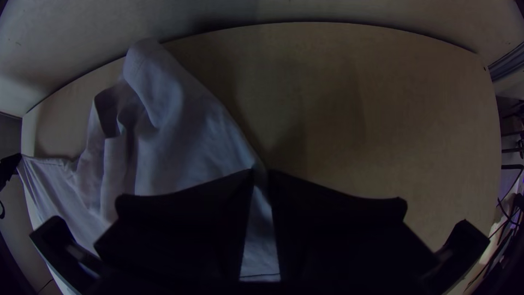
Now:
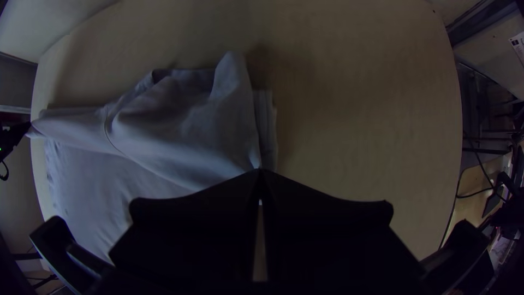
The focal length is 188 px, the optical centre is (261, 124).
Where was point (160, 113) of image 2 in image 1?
moved
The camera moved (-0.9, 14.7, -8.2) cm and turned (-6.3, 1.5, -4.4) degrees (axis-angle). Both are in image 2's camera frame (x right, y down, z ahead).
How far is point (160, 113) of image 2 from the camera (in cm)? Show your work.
Match in image 1: it moved, so can't triangulate
Depth by eye ≈ 16.3 cm
